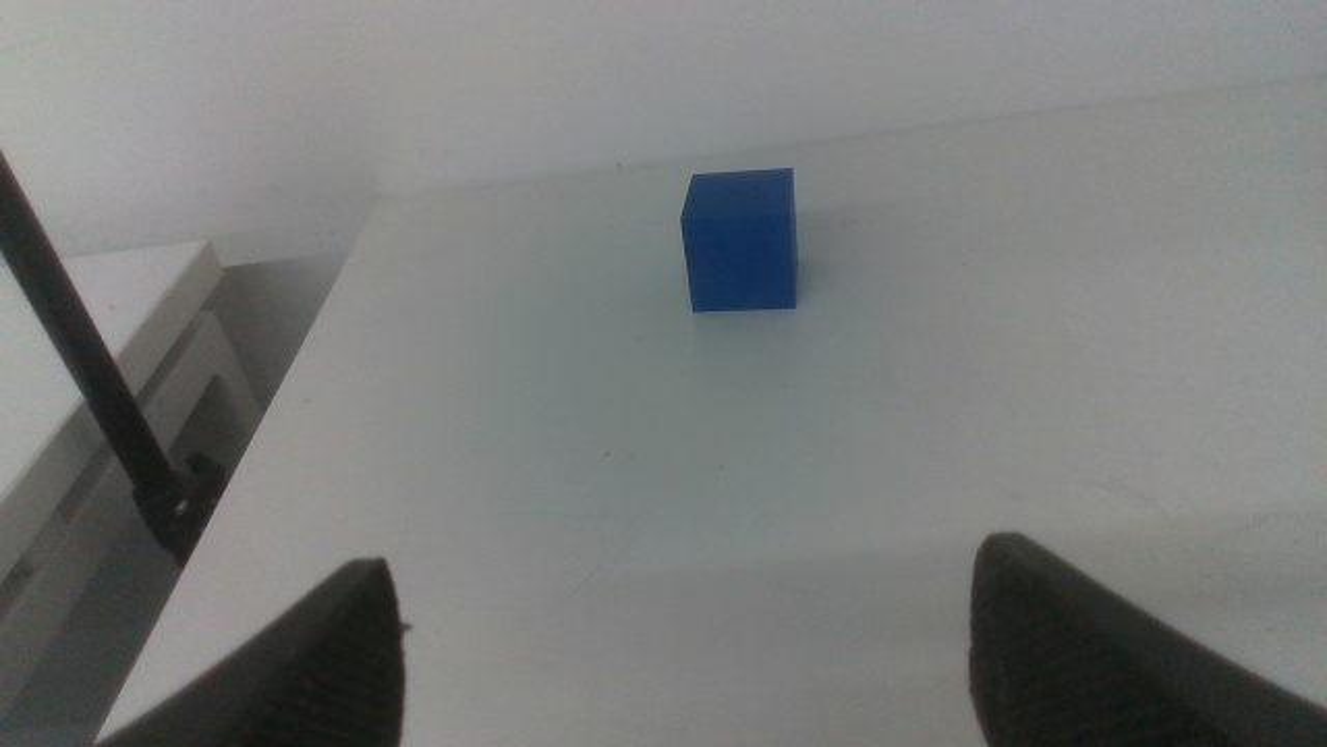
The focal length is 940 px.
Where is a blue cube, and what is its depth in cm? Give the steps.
Pixel: (741, 237)
Opposite edges: (736, 172), (742, 309)
Size in the image = sqrt((742 - 736)^2 + (309 - 172)^2) = 137 px
Actual size ≈ 6.4 cm
Depth = focal length * actual size / size in the image = 940 * 6.4 / 137 = 43.9 cm
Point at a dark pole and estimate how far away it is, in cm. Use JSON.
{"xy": [83, 355], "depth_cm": 41.0}
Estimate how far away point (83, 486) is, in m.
0.431
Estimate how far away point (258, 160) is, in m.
0.603
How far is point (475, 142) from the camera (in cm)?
59.4
